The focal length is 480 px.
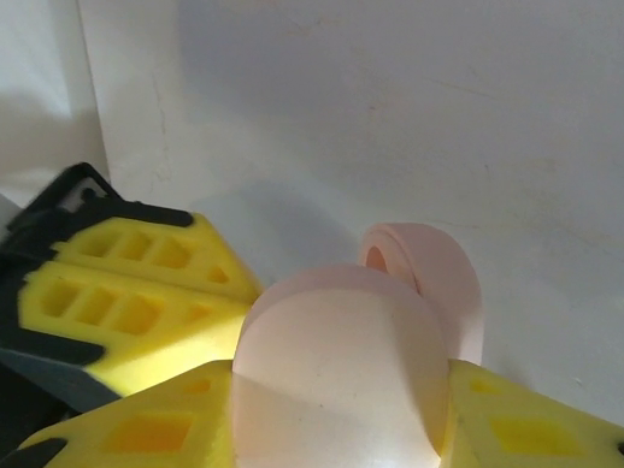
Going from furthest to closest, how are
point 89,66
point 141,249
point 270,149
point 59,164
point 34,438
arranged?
point 59,164, point 89,66, point 270,149, point 141,249, point 34,438

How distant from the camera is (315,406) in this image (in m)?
0.082

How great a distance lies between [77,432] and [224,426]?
0.79 inches

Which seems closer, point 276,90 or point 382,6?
point 382,6

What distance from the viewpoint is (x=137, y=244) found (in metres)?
0.136

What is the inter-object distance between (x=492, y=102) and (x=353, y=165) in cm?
7.0

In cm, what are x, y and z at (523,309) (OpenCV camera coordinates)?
(6.6, 2.4, 14.5)

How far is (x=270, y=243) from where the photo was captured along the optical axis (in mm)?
277

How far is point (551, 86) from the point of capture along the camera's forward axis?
0.384ft

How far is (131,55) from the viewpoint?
1.258ft

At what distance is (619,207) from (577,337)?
0.136 feet

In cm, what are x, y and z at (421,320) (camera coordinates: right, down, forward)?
(1.9, 1.5, 8.0)

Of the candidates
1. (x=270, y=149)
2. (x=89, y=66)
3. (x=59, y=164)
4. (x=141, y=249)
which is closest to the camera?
(x=141, y=249)

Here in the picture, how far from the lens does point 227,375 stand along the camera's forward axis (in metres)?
0.086

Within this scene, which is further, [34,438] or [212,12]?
[212,12]

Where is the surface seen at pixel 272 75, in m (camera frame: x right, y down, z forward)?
(-0.018, -0.075, 0.222)

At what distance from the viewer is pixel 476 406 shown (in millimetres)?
73

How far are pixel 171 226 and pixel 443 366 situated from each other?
87 mm

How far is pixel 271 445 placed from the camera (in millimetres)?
83

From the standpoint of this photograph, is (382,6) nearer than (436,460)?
No

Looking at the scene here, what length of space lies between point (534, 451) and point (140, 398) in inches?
2.45

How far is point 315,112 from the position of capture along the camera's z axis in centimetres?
20.3

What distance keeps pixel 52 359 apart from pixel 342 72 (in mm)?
135
